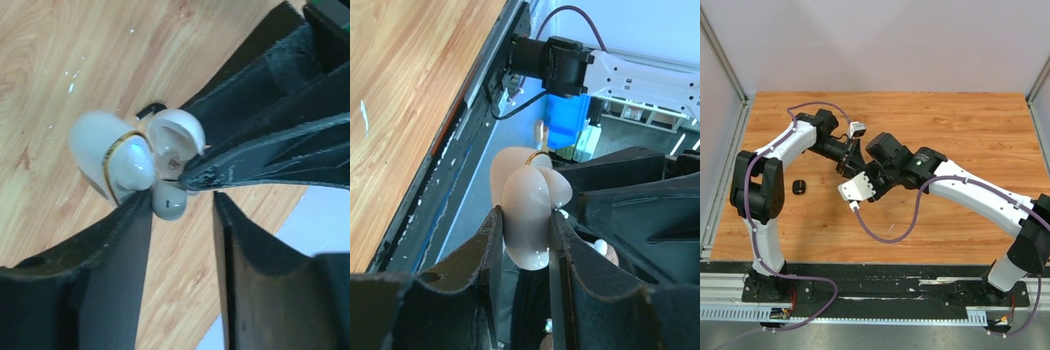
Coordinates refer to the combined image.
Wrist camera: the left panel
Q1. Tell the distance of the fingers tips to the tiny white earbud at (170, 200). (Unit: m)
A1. 0.012 m

